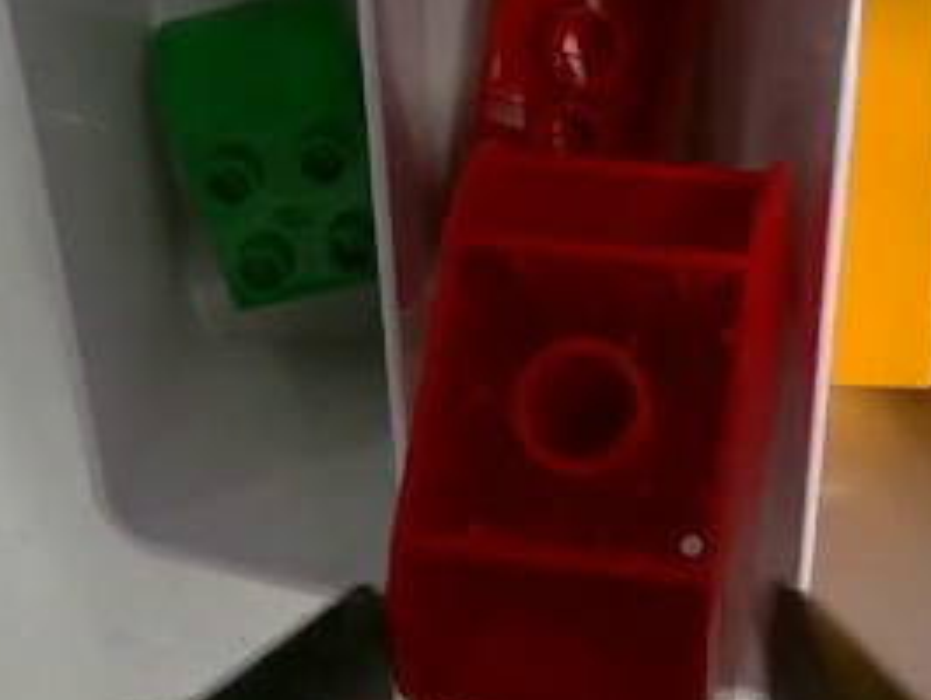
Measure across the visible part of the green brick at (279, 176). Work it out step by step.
Real span: about 5.0 cm
Edge pixels: (242, 6), (306, 296)
Apparent span = sqrt((306 - 242)^2 + (296 - 6)^2) = 297 px
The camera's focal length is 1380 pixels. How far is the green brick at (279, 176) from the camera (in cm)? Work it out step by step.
Distance = focal length * real span / apparent span = 1380 * 5.0 / 297 = 23.2 cm
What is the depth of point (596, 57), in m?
0.226
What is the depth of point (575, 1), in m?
0.222
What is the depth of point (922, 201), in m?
0.184
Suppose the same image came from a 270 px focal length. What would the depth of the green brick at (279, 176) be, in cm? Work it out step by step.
Distance = focal length * real span / apparent span = 270 * 5.0 / 297 = 4.5 cm
